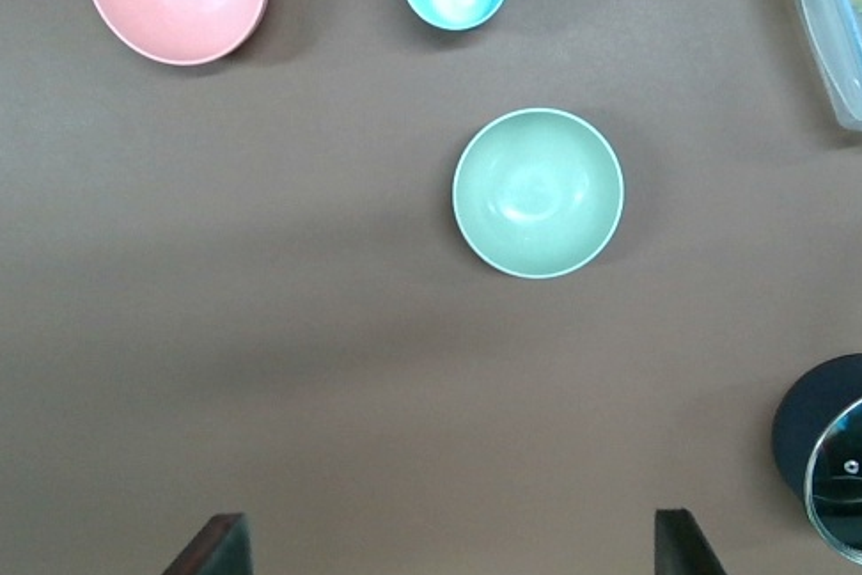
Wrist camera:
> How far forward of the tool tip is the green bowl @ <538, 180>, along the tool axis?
43.9 centimetres
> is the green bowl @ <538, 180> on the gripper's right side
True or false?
True
